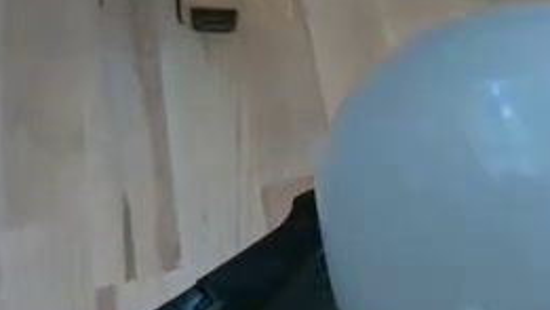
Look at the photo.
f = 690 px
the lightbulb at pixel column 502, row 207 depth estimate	0.08 m
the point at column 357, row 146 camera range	0.09 m
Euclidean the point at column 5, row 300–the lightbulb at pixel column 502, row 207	0.34 m
